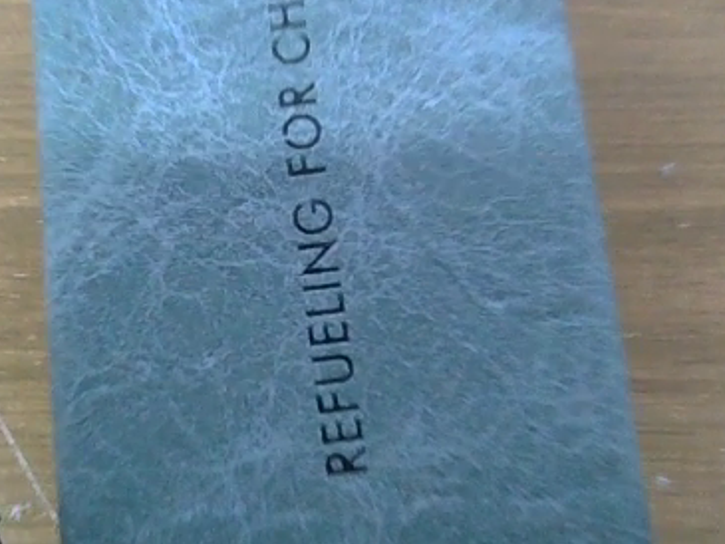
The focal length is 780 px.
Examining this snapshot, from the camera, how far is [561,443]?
83 millimetres

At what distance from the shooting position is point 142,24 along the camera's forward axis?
0.093 meters

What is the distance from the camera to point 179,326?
8.8 cm

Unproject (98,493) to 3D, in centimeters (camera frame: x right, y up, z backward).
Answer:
(-2.9, -2.5, -8.7)

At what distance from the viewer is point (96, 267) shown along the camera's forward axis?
0.090 meters

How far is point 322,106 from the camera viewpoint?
90 mm

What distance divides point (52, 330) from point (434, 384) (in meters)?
0.044

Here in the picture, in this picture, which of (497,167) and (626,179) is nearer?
(497,167)

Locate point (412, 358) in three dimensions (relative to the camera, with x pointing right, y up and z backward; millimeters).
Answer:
(5, -9, -85)

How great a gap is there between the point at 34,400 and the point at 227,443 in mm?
50

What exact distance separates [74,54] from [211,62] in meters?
0.017

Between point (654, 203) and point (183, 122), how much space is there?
7.4 cm

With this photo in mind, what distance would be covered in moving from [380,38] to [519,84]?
0.056 ft

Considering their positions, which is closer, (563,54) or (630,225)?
(563,54)

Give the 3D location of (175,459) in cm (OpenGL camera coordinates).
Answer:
(-2.1, -2.1, -8.6)

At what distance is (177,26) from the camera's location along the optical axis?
3.64 inches

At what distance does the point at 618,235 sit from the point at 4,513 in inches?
4.09

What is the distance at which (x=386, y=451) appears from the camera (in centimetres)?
8.4

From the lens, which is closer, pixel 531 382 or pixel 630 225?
pixel 531 382

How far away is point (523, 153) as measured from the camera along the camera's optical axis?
87 millimetres

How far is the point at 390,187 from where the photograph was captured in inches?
3.45
